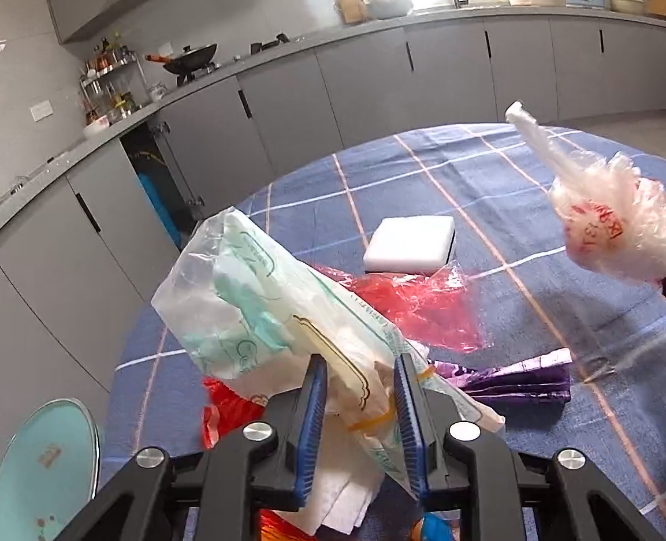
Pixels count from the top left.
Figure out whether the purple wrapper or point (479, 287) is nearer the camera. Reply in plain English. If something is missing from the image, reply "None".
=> It's the purple wrapper.
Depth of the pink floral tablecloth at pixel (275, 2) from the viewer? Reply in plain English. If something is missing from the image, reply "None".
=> None
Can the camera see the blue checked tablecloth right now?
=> Yes.
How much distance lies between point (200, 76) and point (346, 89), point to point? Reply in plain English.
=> Somewhere around 767 mm.
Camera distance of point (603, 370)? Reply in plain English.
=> I'd estimate 145 mm.
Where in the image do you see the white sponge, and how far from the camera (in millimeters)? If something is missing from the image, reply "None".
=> (409, 243), 242 mm
